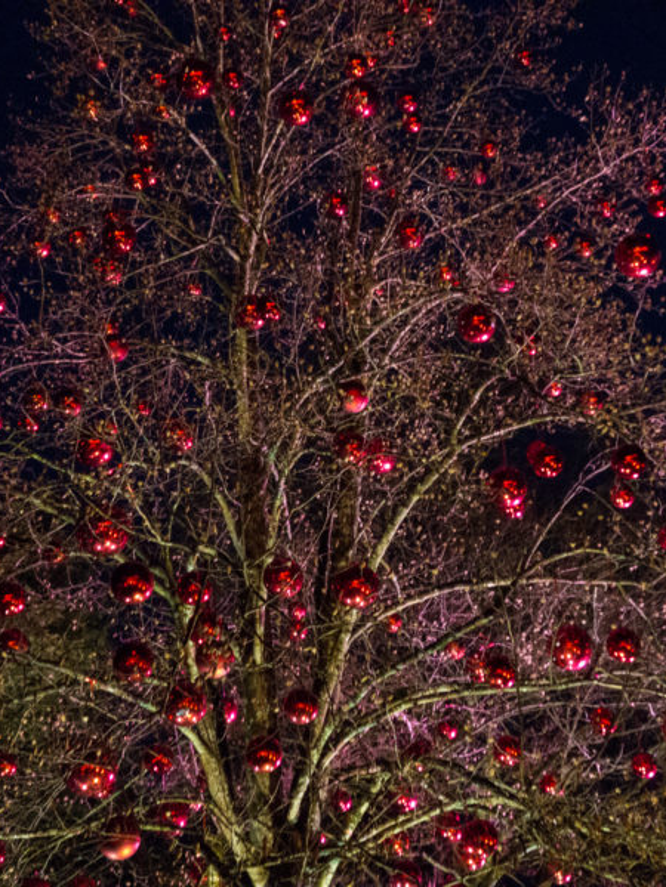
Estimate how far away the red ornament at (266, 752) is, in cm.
414.1
